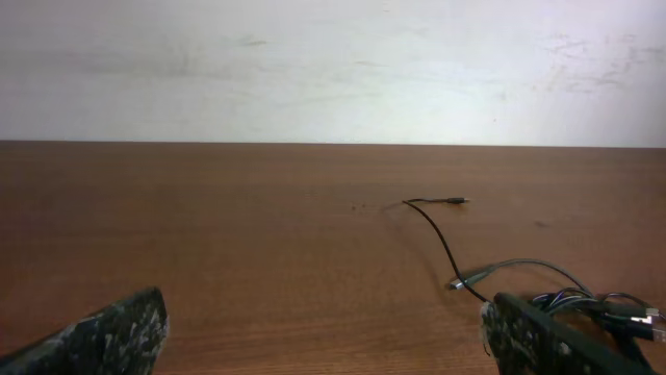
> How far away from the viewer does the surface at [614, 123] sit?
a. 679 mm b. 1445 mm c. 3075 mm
a. 679 mm
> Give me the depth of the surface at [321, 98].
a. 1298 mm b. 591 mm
b. 591 mm
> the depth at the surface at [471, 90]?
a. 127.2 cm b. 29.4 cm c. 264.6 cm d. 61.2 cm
d. 61.2 cm
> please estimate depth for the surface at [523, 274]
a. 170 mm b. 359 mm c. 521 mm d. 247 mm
b. 359 mm
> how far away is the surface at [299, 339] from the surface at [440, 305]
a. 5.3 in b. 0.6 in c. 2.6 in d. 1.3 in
a. 5.3 in
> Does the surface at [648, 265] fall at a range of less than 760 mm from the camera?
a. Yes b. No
a. Yes
